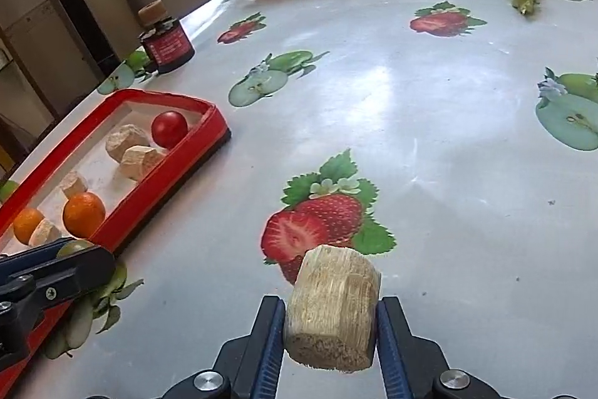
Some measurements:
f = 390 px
Q1. I'm about to grab the beige chunk. How wide is it in cm? Tell me briefly.
A1. It's about 2.8 cm across.

Q2. length the beige chunk please
(Unit: cm) Tell me briefly.
A2. About 4.0 cm.

Q3. Nearer to camera: the tray, or the beige chunk? Tell me briefly.
A3. The beige chunk is nearer the lens.

